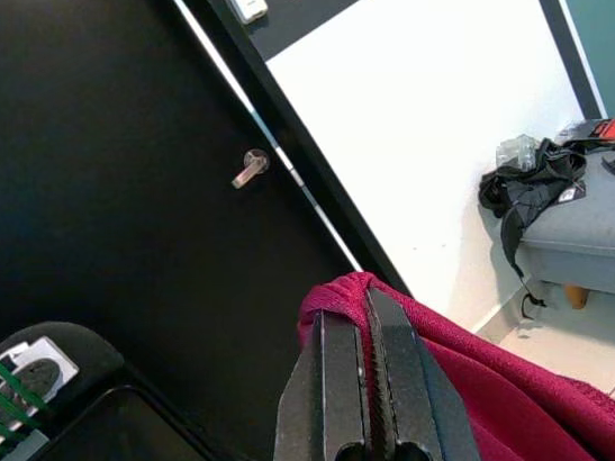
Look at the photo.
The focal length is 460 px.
Of the point at (575, 153) and the point at (605, 426), which is a longer way from the camera? -> The point at (575, 153).
Camera distance of the point at (522, 298)? -> Approximately 1.29 meters.
Which lies at the greater depth: the point at (444, 428) or the point at (358, 251)? -> The point at (358, 251).
How far away does the point at (568, 56) sit from the point where this was shot? -> Approximately 1.25 meters.
depth from camera for the point at (507, 317) -> Approximately 1.27 meters.
In the actual world, the point at (605, 426) is how far from the point at (507, 317)? -> Approximately 1.28 meters.
For the log: distance between the point at (358, 251) and the point at (575, 153)? -> Approximately 0.59 meters.
